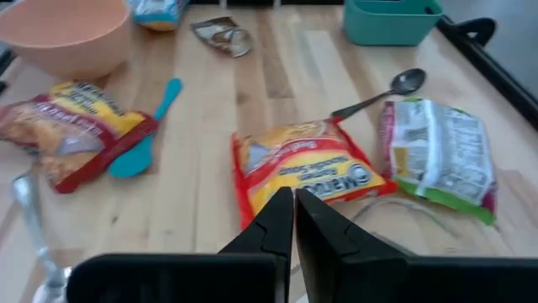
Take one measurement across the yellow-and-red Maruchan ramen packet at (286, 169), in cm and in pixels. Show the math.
Actual size: about 13.4 cm
Opposite edges: (234, 182), (361, 152)
Apparent size = sqrt((361 - 234)^2 + (182 - 152)^2) = 130 px
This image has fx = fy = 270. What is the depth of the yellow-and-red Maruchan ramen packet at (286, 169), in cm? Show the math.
Depth = focal length * actual size / apparent size = 270 * 13.4 / 130 = 27.8 cm
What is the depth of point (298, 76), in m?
0.413
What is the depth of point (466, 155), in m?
0.275
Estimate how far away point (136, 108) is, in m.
0.352
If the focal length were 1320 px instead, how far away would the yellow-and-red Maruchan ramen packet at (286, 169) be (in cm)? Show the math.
Depth = focal length * actual size / apparent size = 1320 * 13.4 / 130 = 136.1 cm
